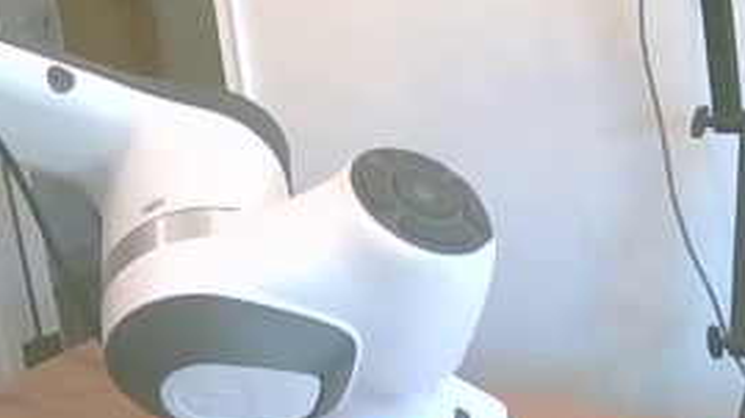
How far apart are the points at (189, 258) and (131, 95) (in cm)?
11.0
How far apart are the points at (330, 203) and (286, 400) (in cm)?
8.9
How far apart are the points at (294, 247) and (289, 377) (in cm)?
5.6
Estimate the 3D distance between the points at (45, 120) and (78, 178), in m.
0.045
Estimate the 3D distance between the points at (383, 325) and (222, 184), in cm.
9.9
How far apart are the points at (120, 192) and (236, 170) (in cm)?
5.8
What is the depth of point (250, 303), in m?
0.456
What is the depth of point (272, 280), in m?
0.460
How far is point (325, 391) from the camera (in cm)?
47.8
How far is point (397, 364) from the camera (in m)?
0.488
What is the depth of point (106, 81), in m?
0.531
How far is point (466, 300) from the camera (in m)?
0.477
